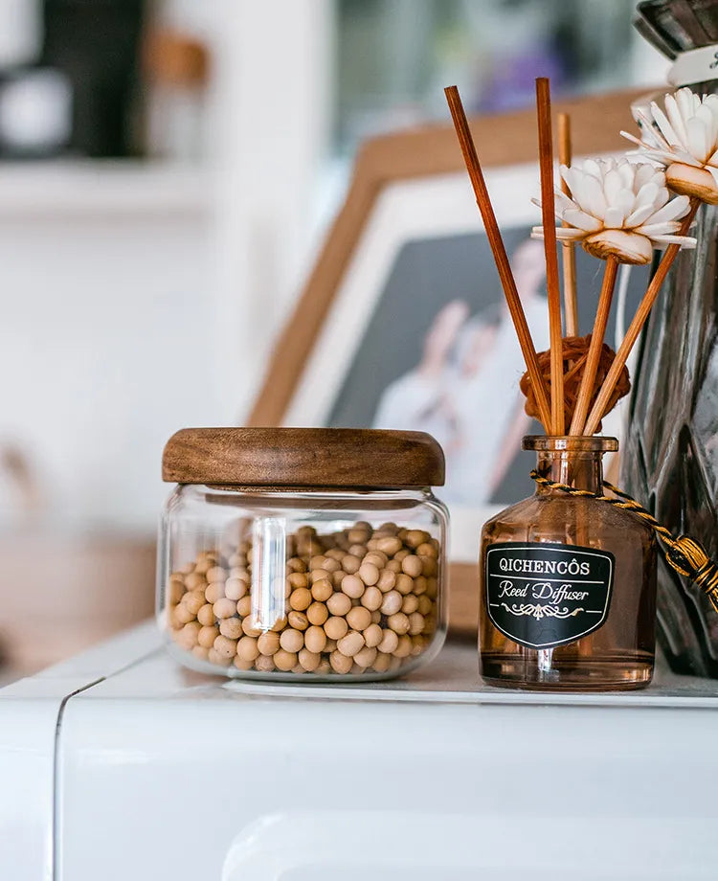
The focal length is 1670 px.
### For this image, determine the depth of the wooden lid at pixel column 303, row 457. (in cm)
57.0 centimetres

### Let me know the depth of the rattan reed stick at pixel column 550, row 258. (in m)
0.581 metres

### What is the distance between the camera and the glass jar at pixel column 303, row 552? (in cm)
58.8 centimetres

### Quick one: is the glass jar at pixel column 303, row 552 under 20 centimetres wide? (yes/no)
Yes

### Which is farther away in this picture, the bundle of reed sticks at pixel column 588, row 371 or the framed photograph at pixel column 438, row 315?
The framed photograph

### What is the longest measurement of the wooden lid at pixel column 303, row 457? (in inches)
3.8 inches

